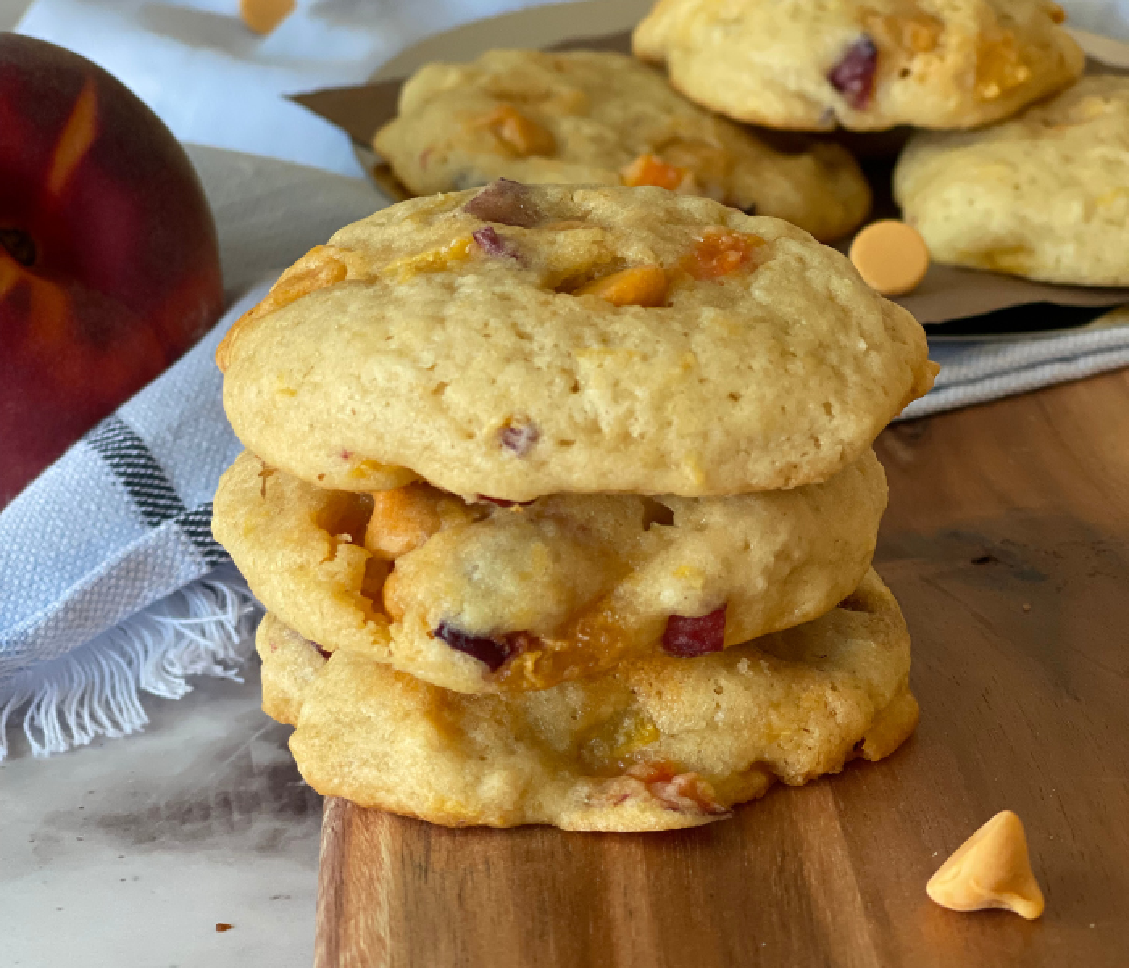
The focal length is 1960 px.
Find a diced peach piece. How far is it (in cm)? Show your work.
Location: (678, 788)
Opposite edges: (631, 767), (728, 812)
Size in the image = √((728 - 631)² + (812 - 767)²) = 107 px
Real size ≈ 1.0 cm
Depth = focal length × real size / size in the image = 1960 × 1.0 / 107 = 18.3 cm
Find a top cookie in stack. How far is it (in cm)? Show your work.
Location: (560, 434)
Opposite edges: (226, 478), (928, 386)
Size in the image = √((928 - 226)² + (478 - 386)²) = 708 px
Real size ≈ 6.7 cm
Depth = focal length × real size / size in the image = 1960 × 6.7 / 708 = 18.5 cm
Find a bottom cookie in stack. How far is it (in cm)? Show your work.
Location: (602, 726)
Opposite edges: (292, 751), (916, 707)
Size in the image = √((916 - 292)² + (751 - 707)²) = 626 px
Real size ≈ 6.3 cm
Depth = focal length × real size / size in the image = 1960 × 6.3 / 626 = 19.7 cm
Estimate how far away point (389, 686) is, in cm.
19.7
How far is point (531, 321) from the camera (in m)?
0.180
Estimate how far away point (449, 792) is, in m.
0.190
